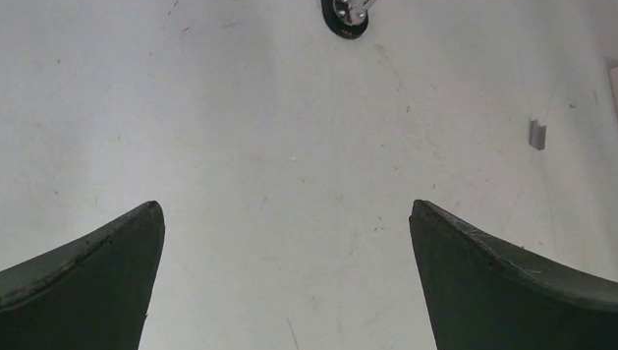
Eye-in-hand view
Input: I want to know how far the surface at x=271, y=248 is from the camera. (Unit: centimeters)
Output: 25.7 centimeters
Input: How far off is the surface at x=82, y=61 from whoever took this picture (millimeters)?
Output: 227 millimeters
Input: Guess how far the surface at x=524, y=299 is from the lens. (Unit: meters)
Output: 0.080 meters
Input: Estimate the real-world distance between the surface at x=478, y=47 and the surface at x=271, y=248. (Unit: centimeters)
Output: 27.2 centimeters
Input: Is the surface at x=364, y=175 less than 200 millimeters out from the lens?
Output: no
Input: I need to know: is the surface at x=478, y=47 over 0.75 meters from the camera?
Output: no
